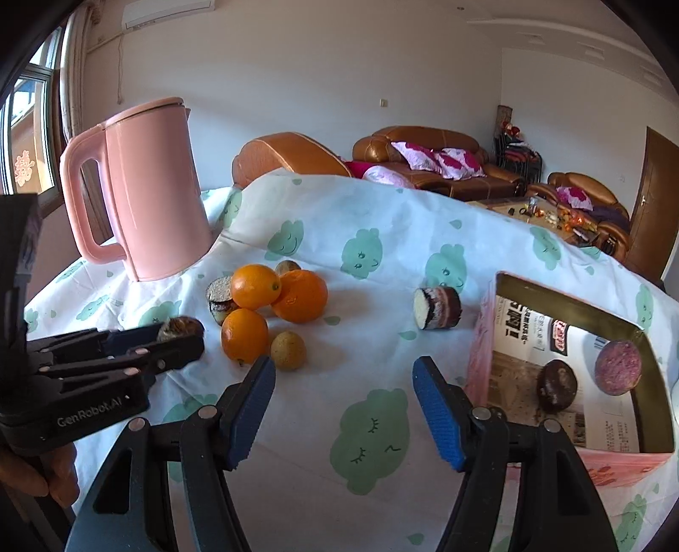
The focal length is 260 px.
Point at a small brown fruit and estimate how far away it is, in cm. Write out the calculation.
Pixel: (288, 349)
Endpoints: (288, 331), (288, 370)
Size in the image = 370 − 331 = 39 px
True size ≈ 2.6 cm
Distance from the camera = focal length × true size / size in the image = 260 × 2.6 / 39 = 17.3 cm
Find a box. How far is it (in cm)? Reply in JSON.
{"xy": [522, 294], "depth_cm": 19.1}
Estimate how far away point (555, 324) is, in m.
0.184
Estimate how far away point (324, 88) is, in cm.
185.1
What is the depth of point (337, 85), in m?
1.880
